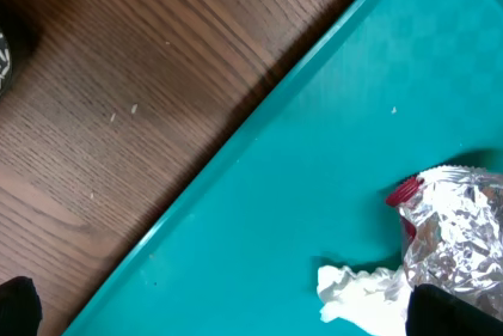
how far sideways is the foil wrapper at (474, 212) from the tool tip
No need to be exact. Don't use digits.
Right by fifteen centimetres
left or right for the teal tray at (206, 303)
Left
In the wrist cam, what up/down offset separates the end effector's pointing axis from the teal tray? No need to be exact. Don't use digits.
Down by fifteen centimetres
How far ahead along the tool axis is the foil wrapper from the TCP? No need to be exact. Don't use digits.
Twelve centimetres
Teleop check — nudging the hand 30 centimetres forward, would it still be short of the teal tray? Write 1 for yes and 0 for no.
0
